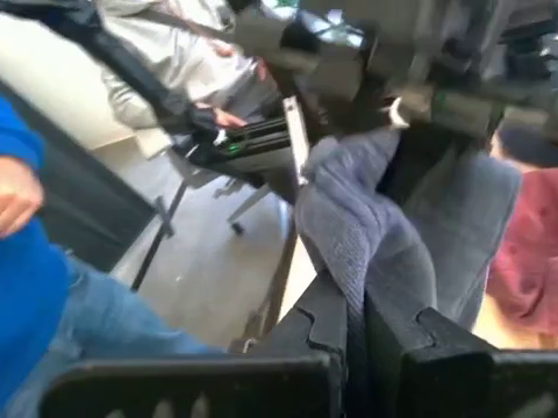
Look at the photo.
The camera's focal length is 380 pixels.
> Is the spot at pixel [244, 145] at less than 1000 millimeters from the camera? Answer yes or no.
yes
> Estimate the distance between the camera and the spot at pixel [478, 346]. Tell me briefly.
Depth: 57 millimeters.
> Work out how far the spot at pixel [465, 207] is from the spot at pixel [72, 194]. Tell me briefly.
About 2421 millimeters apart.
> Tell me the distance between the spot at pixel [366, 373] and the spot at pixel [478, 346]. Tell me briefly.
Best guess: 32 millimeters.
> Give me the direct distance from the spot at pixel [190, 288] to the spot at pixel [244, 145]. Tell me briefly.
~1425 millimeters
